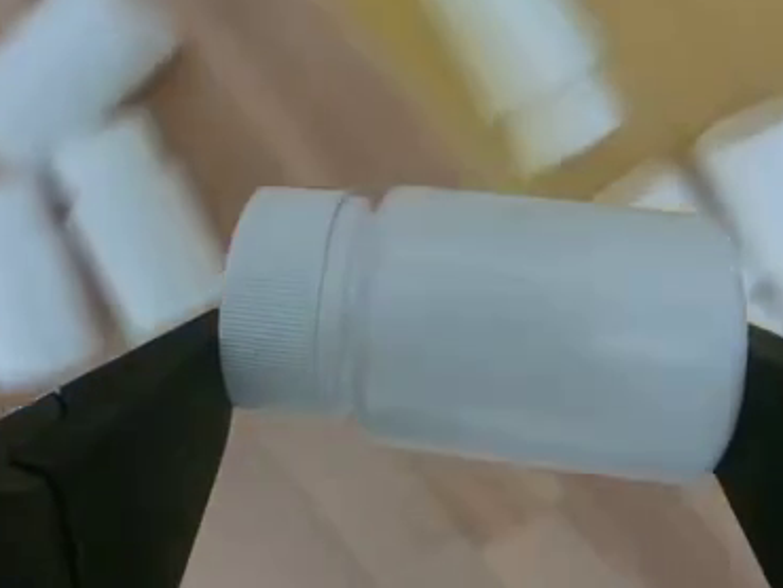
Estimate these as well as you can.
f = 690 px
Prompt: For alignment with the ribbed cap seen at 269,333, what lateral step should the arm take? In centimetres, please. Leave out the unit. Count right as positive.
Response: -2.7

